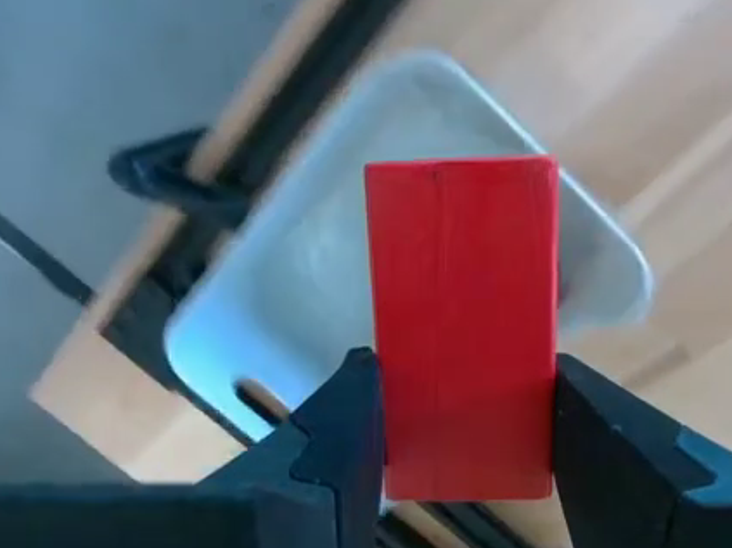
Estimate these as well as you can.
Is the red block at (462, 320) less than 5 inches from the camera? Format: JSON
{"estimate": true}

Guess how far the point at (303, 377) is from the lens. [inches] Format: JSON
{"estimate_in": 12.7}

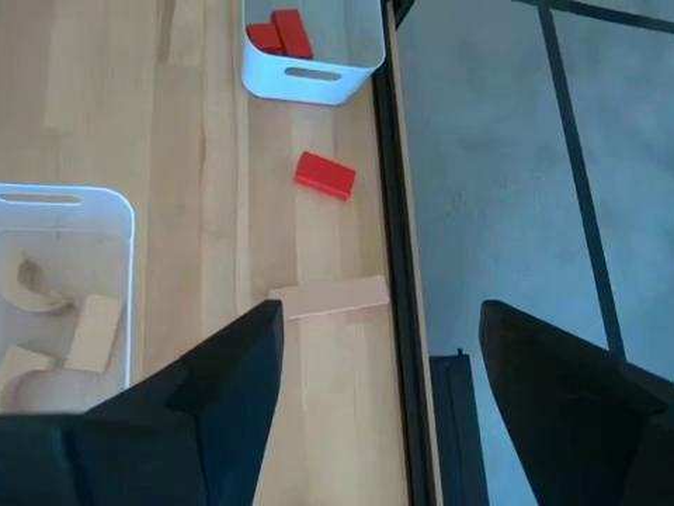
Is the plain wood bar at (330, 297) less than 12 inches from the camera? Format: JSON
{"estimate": false}

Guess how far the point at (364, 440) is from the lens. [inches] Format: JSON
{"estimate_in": 17.3}

